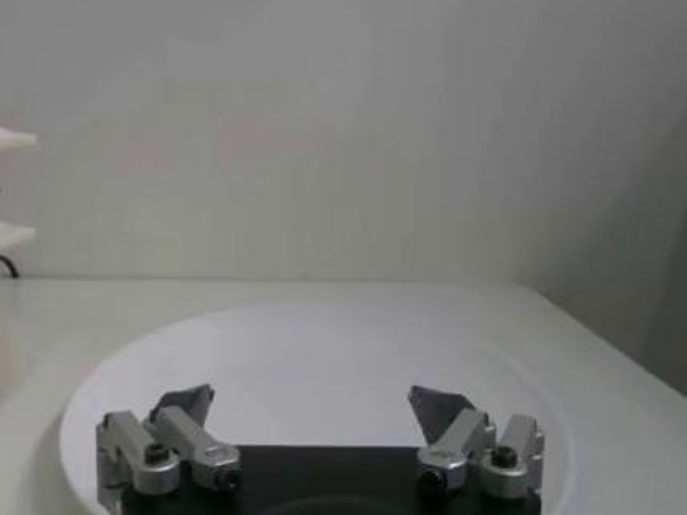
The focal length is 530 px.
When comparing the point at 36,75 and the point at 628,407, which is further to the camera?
the point at 36,75

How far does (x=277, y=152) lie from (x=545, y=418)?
0.40m

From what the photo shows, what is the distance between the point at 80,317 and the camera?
0.51 metres

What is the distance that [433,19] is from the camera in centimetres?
58.7

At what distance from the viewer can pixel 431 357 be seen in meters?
0.43

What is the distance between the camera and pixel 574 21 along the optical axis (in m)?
0.60

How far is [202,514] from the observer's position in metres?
0.13

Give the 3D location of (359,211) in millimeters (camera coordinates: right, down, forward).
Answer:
(17, -54, 638)

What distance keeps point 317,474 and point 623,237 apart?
0.65m

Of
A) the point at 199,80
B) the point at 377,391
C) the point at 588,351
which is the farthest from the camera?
the point at 199,80

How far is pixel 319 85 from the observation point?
0.59 meters

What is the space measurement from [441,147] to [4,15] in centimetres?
51.1

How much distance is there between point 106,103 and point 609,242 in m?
0.62

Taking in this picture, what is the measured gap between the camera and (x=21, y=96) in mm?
565

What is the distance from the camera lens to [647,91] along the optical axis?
635mm

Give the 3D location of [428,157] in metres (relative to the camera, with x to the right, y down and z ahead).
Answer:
(0.097, -0.116, 0.629)

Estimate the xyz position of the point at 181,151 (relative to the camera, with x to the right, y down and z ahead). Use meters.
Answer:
(-0.189, -0.124, 0.597)

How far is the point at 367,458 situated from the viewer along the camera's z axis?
0.16 meters

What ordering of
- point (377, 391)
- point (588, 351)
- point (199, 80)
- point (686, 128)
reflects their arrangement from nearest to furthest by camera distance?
point (377, 391) → point (588, 351) → point (199, 80) → point (686, 128)

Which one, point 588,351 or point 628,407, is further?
point 588,351

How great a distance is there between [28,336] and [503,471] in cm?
46.8

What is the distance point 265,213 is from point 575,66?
0.39m

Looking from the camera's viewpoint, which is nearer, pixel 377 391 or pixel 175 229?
pixel 377 391
